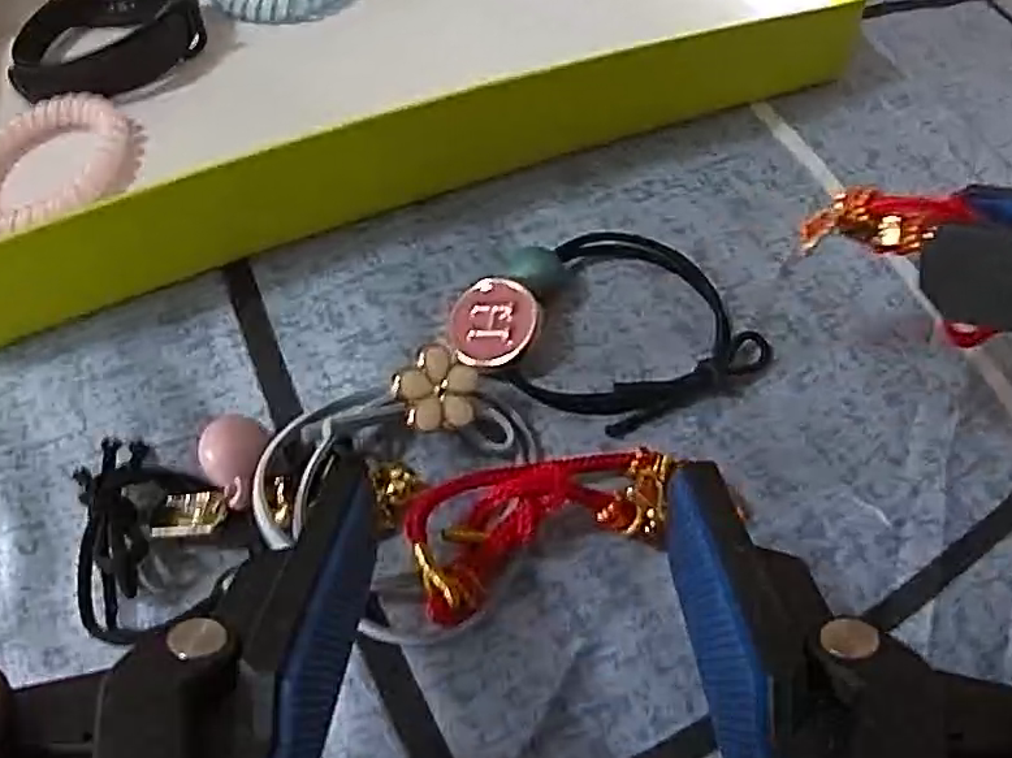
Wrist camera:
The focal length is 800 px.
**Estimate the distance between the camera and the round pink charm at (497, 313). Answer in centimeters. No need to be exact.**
17 cm.

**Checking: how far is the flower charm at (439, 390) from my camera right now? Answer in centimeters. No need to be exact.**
15 cm.

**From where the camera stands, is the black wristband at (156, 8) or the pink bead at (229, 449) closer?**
The pink bead.

